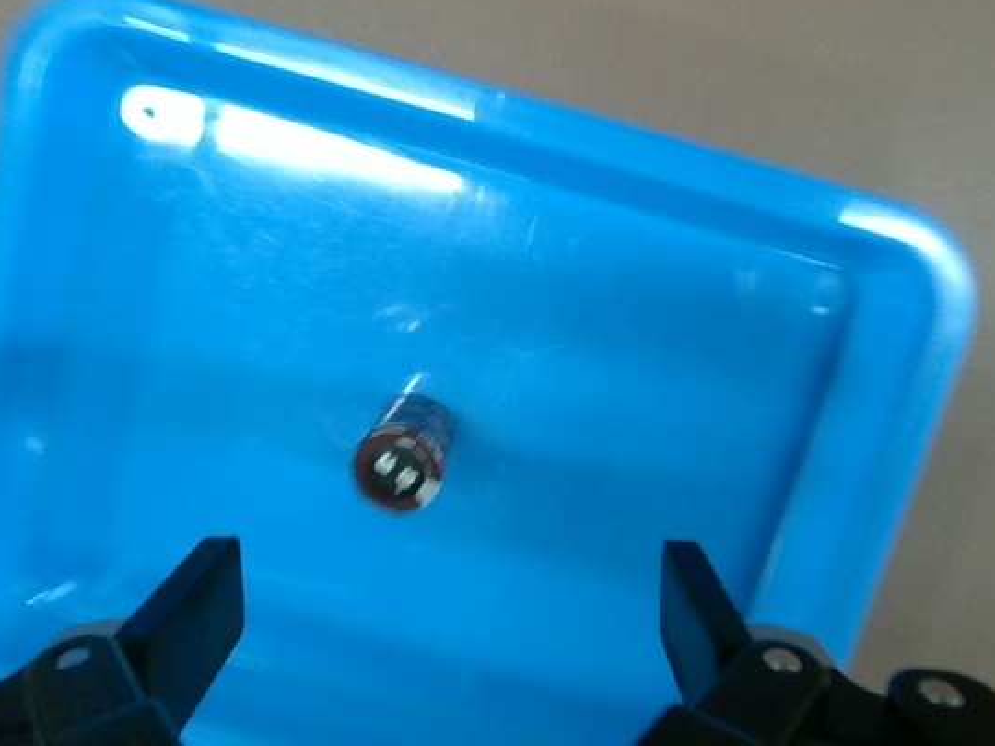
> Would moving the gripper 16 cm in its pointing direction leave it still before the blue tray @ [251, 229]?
No
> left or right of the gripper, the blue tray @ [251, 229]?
Left
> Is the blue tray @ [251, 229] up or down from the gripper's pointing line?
Up
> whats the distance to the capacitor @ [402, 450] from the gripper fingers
7.4 cm
